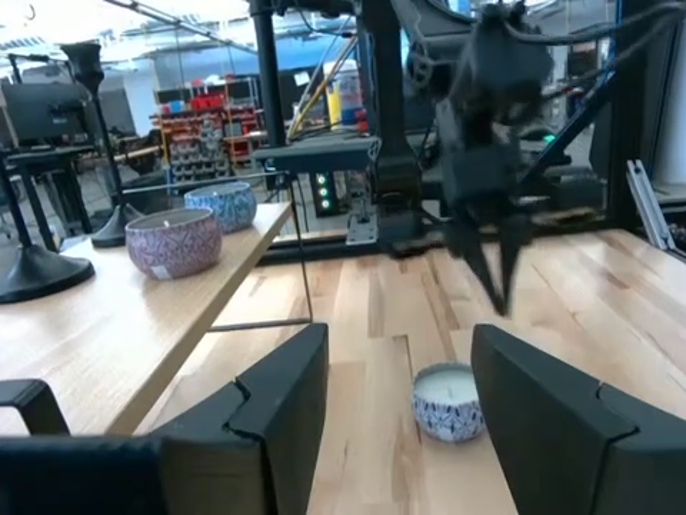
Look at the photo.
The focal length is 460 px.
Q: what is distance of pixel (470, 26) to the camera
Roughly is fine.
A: 14 in
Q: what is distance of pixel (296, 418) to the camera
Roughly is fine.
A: 3 in
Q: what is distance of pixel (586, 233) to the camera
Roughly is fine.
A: 29 in
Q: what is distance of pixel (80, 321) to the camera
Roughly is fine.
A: 11 in
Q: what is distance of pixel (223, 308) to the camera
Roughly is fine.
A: 11 in
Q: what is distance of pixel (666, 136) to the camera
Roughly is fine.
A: 138 in
